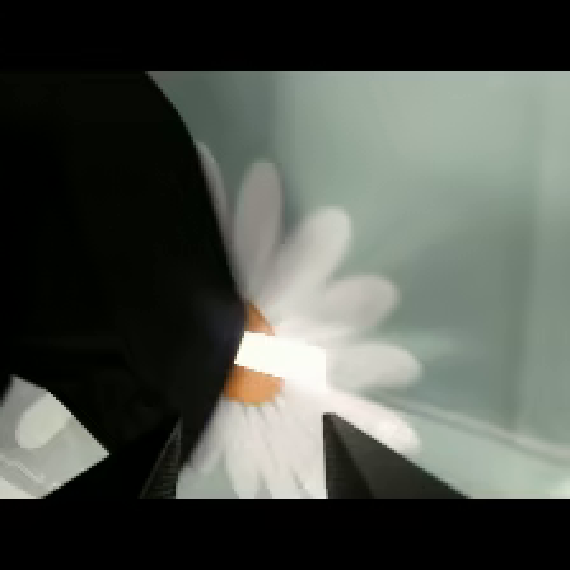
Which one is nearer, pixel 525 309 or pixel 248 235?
pixel 525 309

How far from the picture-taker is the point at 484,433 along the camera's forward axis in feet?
0.496

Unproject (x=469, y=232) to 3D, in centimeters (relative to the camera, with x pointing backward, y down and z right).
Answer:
(-13.1, -1.9, 5.0)

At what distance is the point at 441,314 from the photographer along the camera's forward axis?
0.144m

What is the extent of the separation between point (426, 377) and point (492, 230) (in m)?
0.045

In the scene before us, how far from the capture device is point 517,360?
5.41 inches

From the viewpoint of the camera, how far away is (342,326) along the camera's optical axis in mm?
164

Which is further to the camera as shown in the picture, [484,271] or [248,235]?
[248,235]

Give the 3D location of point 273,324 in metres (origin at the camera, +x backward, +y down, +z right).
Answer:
(-0.179, 0.002, 0.008)

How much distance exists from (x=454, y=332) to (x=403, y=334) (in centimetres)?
1.4

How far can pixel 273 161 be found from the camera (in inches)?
6.07

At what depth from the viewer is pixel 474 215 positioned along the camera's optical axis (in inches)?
5.07

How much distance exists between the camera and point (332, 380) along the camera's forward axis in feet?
0.573

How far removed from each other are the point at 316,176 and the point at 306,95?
0.020 meters

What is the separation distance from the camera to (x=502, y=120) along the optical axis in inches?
4.63

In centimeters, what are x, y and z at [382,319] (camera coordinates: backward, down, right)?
(-15.5, 0.1, 3.6)

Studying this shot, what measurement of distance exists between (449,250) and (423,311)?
0.71 inches

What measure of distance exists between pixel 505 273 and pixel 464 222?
0.015 metres

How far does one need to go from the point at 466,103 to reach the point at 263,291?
0.255ft

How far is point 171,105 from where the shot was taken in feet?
0.546
